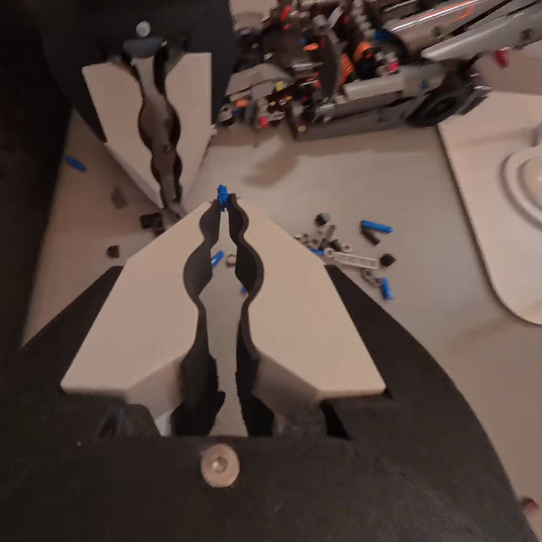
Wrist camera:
Give me the depth of the half-built lego model at x=365, y=67.
=> 27 centimeters
Estimate the distance between the camera and the spot at x=97, y=97.
=> 15 centimeters
Tell me how far it is between the spot at x=97, y=97 and the half-built lego model at x=365, y=67.
=> 21 centimeters
What distance is the spot at x=11, y=70 from the camera at?
=> 21 centimeters
quick q: the spot at x=485, y=421 farther from cam than the spot at x=112, y=42? Yes or no?
=> Yes
distance camera the spot at x=507, y=159
=> 32 centimeters
Is the spot at x=508, y=370 less than 20 centimeters away from where the picture was taken? Yes or no?
=> No
